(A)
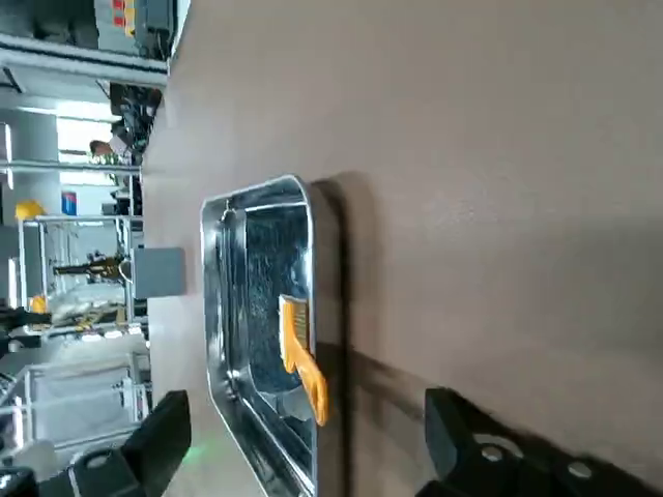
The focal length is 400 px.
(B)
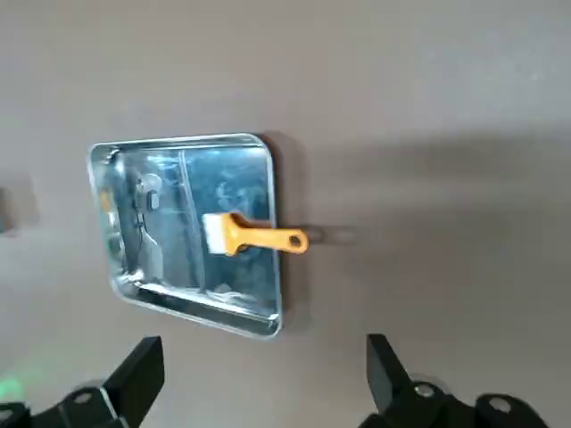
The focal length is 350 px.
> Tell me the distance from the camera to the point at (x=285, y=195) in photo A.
10.1 inches.
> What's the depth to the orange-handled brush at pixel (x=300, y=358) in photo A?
7.4 inches.
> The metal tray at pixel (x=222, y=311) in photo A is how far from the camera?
16.5 inches.
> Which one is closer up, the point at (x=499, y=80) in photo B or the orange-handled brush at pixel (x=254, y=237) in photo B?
The point at (x=499, y=80) in photo B.
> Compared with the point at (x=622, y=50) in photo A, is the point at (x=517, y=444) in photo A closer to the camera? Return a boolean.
False
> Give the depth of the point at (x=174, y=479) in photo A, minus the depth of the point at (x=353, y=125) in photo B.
30.1 inches.
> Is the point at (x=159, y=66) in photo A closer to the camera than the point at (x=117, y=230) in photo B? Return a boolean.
False
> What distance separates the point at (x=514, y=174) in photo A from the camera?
4.5 inches.
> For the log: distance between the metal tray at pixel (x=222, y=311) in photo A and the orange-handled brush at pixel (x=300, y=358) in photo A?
10.0 inches.
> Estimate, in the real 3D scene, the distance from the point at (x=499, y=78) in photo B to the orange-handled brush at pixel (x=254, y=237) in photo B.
8.9 inches.
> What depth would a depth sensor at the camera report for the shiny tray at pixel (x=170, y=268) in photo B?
16.9 inches.
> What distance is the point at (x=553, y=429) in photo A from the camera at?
4.2 inches.
